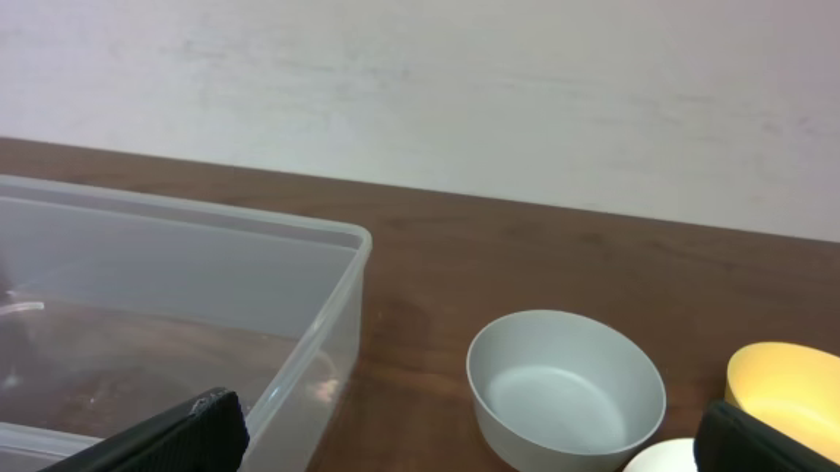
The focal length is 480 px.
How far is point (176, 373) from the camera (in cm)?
32.3
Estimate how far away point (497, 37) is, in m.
0.514
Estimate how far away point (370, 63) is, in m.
0.546
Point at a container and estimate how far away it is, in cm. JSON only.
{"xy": [566, 380], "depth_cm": 34.4}
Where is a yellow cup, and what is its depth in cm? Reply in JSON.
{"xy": [799, 387], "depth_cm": 32.9}
